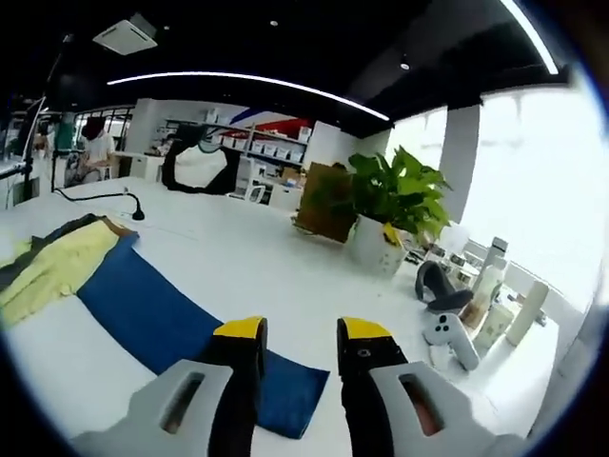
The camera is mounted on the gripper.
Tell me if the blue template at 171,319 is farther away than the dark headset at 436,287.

No

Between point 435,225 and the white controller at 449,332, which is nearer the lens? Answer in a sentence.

Measured from the camera, the closer of the white controller at 449,332 and point 435,225 is the white controller at 449,332.

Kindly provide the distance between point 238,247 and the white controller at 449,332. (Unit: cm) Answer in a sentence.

A straight line from point 238,247 to the white controller at 449,332 would be 46.1 cm long.

